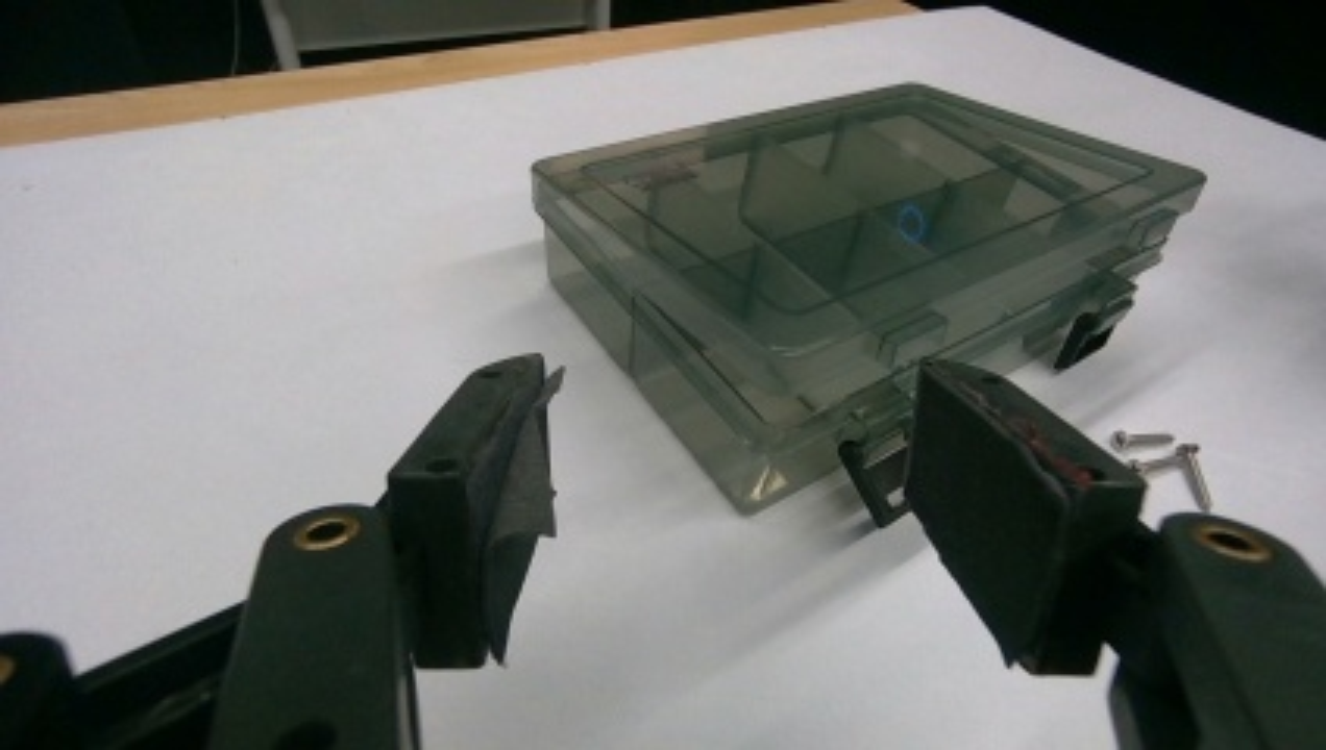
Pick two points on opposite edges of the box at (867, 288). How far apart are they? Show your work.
Actual span ≈ 20.4 cm
Endpoints: (605, 343), (1175, 224)
Span in pixels = √((1175 - 605)² + (343 - 224)²) = 582 px
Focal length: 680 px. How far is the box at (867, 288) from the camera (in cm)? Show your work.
Depth = focal length · actual span / span in pixels = 680 · 20.4 / 582 = 23.8 cm
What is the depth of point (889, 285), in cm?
18.1
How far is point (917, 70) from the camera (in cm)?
46.9
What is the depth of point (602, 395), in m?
0.22
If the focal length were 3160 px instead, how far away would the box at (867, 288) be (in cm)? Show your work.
Depth = focal length · actual span / span in pixels = 3160 · 20.4 / 582 = 110.8 cm
